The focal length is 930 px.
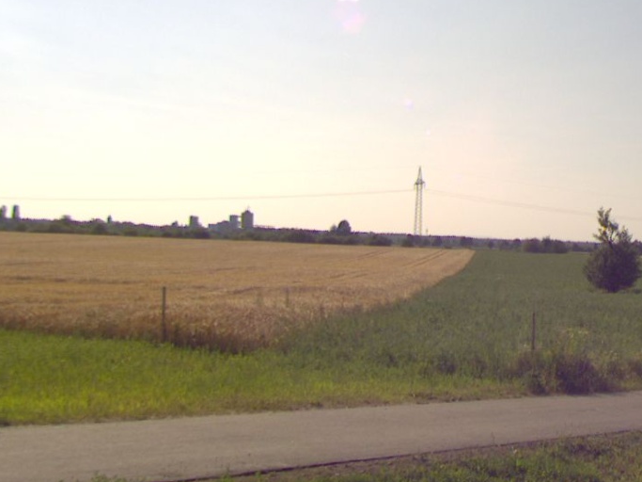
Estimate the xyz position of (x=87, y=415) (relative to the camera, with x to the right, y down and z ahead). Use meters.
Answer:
(-2.52, 1.88, 11.17)

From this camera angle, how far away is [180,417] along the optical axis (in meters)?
11.2

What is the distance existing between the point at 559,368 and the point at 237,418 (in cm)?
671

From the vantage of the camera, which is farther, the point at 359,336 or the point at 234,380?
the point at 359,336

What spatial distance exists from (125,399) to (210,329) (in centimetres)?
709

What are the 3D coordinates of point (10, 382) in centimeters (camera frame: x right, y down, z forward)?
(-419, 191, 1412)

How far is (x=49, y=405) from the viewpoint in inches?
454

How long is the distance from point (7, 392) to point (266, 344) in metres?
6.77

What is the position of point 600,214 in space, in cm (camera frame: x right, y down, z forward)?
(2262, -213, 7318)

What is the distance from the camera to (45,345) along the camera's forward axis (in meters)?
18.3

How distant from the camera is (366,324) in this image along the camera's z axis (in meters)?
22.5

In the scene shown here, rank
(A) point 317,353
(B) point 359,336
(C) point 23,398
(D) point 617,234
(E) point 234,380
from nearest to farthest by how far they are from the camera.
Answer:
(C) point 23,398 → (E) point 234,380 → (A) point 317,353 → (B) point 359,336 → (D) point 617,234

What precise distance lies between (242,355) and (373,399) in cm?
586

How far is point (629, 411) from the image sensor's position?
1268 cm

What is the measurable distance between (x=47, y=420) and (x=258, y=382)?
363 centimetres

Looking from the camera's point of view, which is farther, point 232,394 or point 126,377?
point 126,377

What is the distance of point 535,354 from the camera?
1624 centimetres

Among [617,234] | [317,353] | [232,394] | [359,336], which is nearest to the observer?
[232,394]

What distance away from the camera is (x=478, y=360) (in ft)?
55.7

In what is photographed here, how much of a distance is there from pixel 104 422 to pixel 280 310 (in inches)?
564

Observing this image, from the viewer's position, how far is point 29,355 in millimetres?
16704

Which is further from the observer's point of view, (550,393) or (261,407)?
(550,393)

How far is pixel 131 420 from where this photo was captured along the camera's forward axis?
35.9 feet
